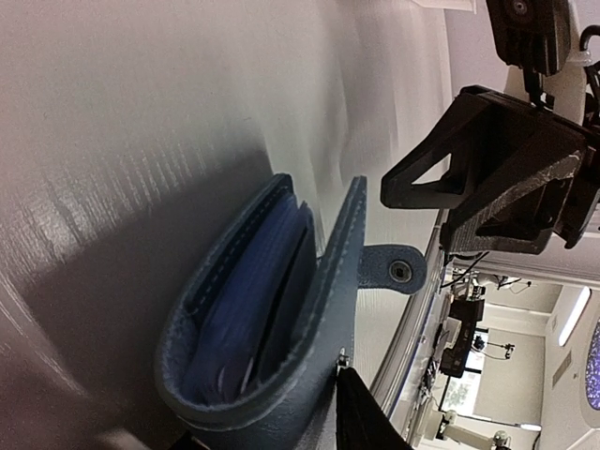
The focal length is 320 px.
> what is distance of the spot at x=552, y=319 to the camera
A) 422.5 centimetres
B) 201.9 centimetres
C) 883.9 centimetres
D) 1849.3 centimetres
A
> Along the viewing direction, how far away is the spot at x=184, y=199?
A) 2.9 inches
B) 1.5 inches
A
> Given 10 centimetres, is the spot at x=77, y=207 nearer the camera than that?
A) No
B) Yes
B
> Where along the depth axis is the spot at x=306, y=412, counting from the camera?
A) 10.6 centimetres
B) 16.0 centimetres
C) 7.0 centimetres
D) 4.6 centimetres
C
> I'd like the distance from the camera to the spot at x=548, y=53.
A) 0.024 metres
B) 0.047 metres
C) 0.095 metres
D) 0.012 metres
C
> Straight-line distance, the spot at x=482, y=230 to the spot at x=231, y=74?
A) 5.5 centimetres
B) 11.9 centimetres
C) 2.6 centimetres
B
